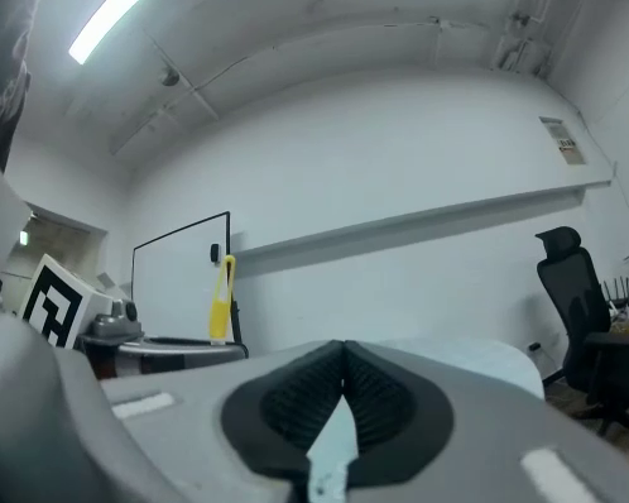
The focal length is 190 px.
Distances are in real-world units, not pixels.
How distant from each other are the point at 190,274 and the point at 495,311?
2.129m

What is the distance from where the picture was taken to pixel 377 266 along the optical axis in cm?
121.8

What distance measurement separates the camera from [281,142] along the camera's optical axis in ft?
4.782

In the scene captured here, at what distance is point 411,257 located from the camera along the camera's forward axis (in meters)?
1.162

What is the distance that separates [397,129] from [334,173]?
0.620 m

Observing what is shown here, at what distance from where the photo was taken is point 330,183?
1251 mm

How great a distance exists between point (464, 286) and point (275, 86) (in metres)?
2.481

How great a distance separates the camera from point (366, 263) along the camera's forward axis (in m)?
1.241

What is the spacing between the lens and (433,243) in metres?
1.132

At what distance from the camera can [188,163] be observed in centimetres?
177.9

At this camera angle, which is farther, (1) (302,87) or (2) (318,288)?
(1) (302,87)

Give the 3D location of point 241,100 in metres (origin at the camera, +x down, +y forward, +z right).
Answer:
(-1.607, 1.700, -0.839)

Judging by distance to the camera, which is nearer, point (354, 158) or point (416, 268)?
point (416, 268)

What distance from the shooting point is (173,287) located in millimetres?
1290

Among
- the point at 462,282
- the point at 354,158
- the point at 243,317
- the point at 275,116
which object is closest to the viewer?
the point at 462,282

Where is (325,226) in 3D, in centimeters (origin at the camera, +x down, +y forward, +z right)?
(-15.6, 119.7, 6.6)

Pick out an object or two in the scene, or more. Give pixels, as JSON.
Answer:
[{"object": "brush", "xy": [220, 298]}]

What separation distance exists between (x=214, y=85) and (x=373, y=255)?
224.1 cm
